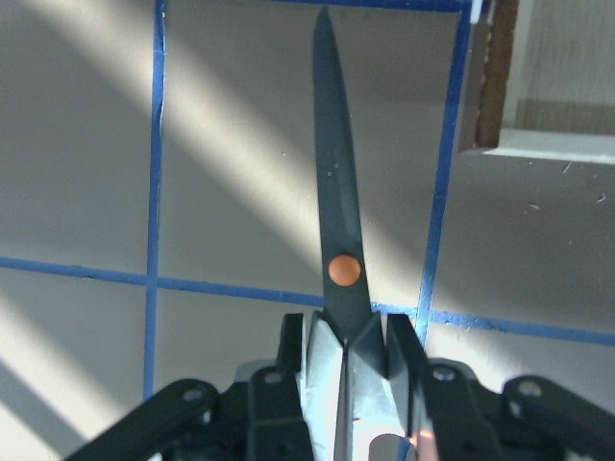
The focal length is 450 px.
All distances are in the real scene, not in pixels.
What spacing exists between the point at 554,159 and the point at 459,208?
3.08 inches

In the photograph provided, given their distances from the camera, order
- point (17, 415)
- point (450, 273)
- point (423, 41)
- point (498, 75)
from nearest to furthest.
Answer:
point (498, 75) → point (423, 41) → point (450, 273) → point (17, 415)

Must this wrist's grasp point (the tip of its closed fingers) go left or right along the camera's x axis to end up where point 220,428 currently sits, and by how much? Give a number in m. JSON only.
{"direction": "left", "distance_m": 0.033}

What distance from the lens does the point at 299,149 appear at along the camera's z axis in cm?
36.0

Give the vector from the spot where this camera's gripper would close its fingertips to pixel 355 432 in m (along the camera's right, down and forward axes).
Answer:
(0.001, 0.027, -0.014)

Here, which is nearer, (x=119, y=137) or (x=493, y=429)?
(x=493, y=429)

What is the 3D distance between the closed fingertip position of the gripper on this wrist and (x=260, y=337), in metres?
0.245

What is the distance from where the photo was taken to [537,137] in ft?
0.633

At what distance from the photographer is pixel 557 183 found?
34.2 cm

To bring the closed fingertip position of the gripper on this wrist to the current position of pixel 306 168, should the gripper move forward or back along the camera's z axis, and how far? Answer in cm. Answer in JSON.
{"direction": "forward", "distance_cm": 20.3}

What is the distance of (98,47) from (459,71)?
28.8cm

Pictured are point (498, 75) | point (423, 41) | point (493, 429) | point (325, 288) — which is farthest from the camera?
point (423, 41)

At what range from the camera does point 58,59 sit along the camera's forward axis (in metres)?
0.370

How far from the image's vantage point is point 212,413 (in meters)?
0.103

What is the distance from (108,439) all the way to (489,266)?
0.324 meters

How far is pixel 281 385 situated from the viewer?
10.7 centimetres

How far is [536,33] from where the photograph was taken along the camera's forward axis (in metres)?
0.230

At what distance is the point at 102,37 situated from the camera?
1.192 ft

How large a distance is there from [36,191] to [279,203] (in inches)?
8.50

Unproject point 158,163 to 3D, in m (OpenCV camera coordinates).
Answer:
(-0.131, -0.055, 0.375)

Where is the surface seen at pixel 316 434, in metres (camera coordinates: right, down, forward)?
(0.000, 0.067, 0.145)

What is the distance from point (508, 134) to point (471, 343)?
228 millimetres

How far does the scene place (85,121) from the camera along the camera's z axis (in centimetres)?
37.6

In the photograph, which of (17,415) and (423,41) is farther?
(17,415)

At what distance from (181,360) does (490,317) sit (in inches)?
10.62

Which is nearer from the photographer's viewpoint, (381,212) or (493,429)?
(493,429)

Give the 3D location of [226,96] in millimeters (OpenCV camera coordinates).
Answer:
(-71, -107, 360)
